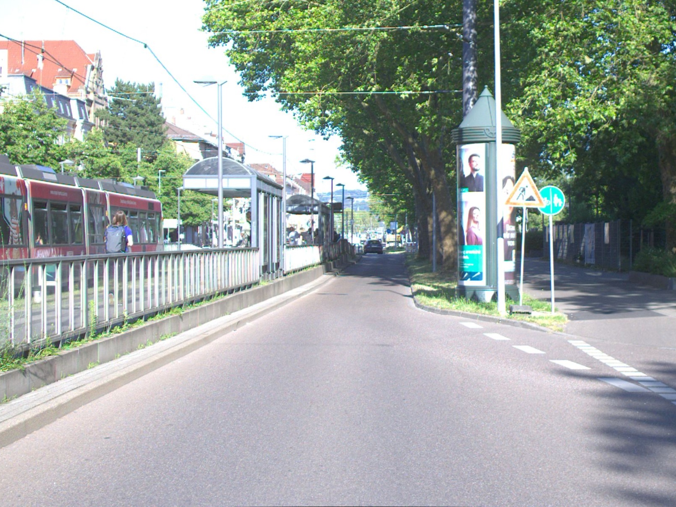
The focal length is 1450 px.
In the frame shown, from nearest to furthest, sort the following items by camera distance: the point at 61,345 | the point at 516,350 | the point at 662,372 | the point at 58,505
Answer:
the point at 58,505, the point at 61,345, the point at 662,372, the point at 516,350

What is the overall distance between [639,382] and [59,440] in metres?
8.07

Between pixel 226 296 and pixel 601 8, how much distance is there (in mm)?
17881

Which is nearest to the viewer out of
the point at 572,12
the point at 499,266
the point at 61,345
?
the point at 61,345

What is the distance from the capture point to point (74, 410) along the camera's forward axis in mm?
12935

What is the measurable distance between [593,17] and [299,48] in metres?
23.6

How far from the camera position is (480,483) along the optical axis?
9.94m

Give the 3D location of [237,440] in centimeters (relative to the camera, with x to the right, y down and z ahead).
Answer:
(-83, 153, 1189)

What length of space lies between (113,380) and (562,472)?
6.68 metres

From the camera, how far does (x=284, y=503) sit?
9102mm

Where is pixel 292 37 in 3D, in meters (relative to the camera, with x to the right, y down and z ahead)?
(-1.91, -9.03, 60.94)

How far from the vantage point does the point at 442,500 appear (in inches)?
360

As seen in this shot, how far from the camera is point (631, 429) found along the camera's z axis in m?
12.9

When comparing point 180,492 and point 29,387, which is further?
point 29,387

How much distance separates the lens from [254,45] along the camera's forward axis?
58.9 meters

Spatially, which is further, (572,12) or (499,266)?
(572,12)

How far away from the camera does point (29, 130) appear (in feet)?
260

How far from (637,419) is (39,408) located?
5.50 m

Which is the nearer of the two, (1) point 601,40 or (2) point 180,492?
(2) point 180,492

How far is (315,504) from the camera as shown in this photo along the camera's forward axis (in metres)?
9.01

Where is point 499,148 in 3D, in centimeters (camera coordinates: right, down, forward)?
(392, -253, 3523)

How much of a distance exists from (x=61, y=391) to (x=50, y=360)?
315mm

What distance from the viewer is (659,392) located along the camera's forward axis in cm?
1608
